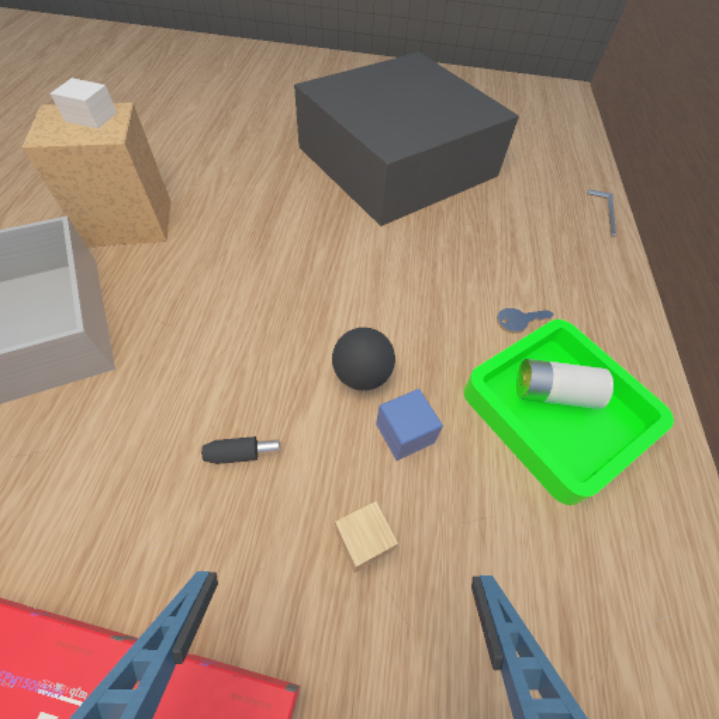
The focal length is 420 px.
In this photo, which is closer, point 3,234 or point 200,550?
point 200,550

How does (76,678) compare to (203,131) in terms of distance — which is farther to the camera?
(203,131)

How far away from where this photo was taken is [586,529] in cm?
23.1

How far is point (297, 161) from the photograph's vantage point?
0.41 metres

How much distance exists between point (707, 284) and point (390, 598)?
163.8cm

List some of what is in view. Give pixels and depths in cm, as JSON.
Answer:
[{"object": "plug", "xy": [238, 449], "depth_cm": 23.4}, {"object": "battery", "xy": [564, 383], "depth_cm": 25.2}, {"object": "tray", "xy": [567, 424], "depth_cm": 26.4}, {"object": "key", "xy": [519, 318], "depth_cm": 31.1}, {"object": "cube", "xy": [365, 536], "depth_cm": 20.2}, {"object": "ball", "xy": [363, 359], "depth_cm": 24.4}]

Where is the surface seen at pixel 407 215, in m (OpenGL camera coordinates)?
(0.043, 0.127, -0.375)

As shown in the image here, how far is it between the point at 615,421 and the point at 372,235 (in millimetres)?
230

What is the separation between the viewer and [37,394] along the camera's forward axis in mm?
262

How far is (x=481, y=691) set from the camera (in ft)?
0.62

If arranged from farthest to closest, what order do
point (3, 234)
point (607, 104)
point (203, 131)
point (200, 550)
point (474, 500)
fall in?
point (607, 104), point (203, 131), point (3, 234), point (474, 500), point (200, 550)

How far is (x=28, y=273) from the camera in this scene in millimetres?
311

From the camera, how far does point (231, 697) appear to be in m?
0.17

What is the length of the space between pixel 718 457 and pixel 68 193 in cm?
135.1

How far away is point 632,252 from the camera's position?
14.28 inches

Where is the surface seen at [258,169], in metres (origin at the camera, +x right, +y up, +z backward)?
(-0.095, 0.178, -0.402)

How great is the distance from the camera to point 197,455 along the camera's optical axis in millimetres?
245

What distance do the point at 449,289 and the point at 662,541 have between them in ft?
0.69
